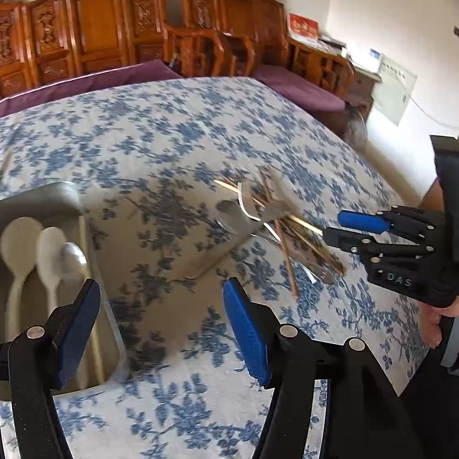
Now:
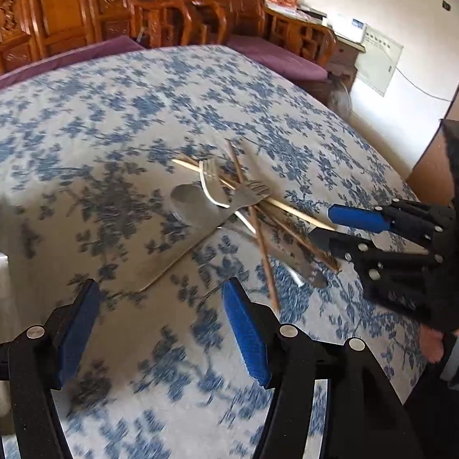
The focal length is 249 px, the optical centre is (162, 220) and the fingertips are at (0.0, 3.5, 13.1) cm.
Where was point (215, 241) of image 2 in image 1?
[249, 245]
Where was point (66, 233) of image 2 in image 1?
[128, 232]
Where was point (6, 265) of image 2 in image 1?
[78, 253]
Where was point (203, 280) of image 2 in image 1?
[240, 274]
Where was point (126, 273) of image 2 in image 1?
[180, 265]
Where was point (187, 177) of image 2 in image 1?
[226, 195]
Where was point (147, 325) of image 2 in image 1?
[197, 305]
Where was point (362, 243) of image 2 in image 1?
[366, 238]
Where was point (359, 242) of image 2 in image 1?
[363, 238]
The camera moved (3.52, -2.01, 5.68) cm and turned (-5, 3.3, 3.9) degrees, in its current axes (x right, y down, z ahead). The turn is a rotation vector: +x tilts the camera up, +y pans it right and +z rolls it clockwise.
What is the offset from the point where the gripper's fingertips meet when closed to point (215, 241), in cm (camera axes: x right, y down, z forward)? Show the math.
Match in image 1: (249, 245)
Lens distortion: small
Without the rotation = (249, 245) rotated by (5, -3.3, -3.9) degrees = (234, 218)
Disparity in y = 218 - 241 = -23 px
Pixels from centre = 218 - 220 = -2 px
Depth = (focal length * move down - pixels from centre * move ahead) / disparity = (249 * (-2.01) - (-2) * 5.68) / (-23) = (-500.49 - (-11.36)) / (-23) = -489.13 / (-23) = 21.3 cm
Right of the camera = (x - centre x) * depth / focal length = (215 - 162) * 21.3 / 249 = 4.5 cm
Down from the camera = (y - centre y) * depth / focal length = (241 - 220) * 21.3 / 249 = 1.8 cm
From the fingertips = (right, down, depth) - fingertips = (4.5, 1.8, 21.3) - (0.0, 3.5, 13.1) = (4.5, -1.7, 8.2) cm
Is that point where the fingertips would close? no
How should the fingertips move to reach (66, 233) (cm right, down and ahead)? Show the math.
Match in image 1: (128, 232)
Lens distortion: too large to triangulate
Depth by eye: about 21.9 cm
Right of the camera: about -8.9 cm
Down from the camera: about 1.3 cm
From the fingertips = (right, down, depth) - fingertips = (-8.9, 1.3, 21.9) - (0.0, 3.5, 13.1) = (-8.9, -2.2, 8.8) cm
Is that point where the fingertips would close? no
